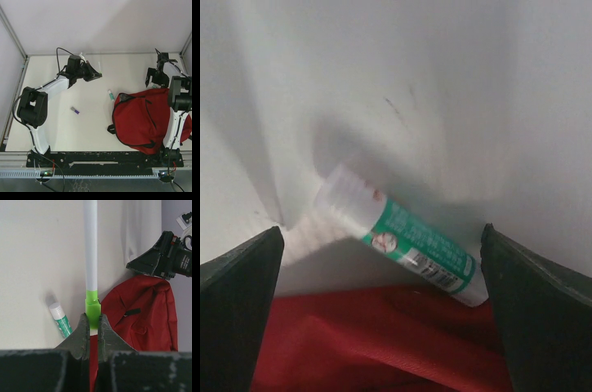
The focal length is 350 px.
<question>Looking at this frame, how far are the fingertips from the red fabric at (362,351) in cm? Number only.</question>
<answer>4.8</answer>
